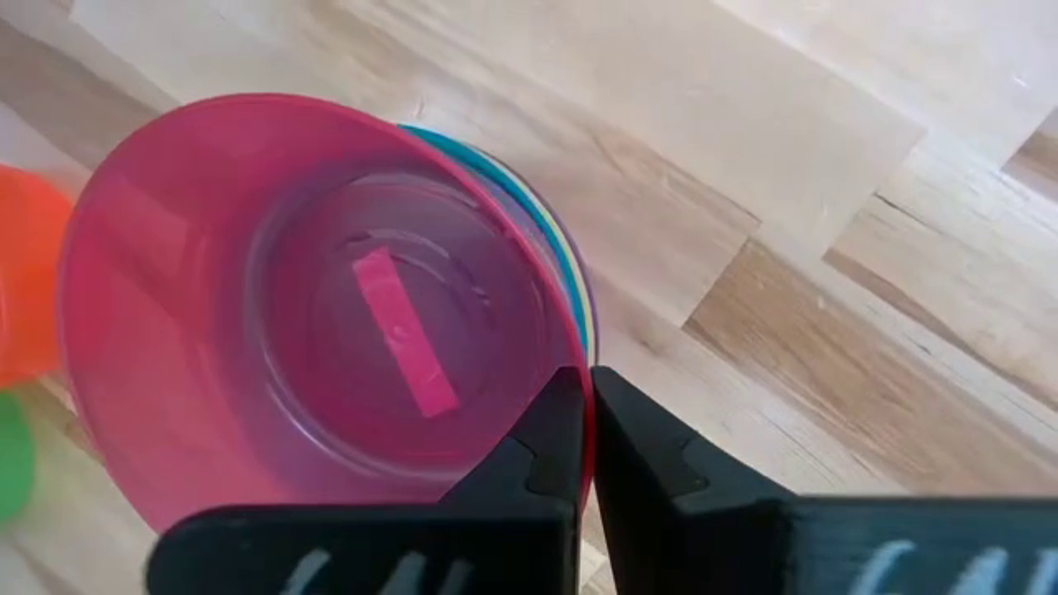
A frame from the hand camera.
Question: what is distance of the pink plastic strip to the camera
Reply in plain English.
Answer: The pink plastic strip lies at roughly 13.3 centimeters from the camera.

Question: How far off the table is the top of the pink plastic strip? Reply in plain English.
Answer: The top of the pink plastic strip is 6.8 centimeters above the table.

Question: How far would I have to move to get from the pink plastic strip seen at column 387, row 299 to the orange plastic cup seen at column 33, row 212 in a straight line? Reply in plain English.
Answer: Measured point to point, the pink plastic strip seen at column 387, row 299 and the orange plastic cup seen at column 33, row 212 are 22.5 centimeters apart.

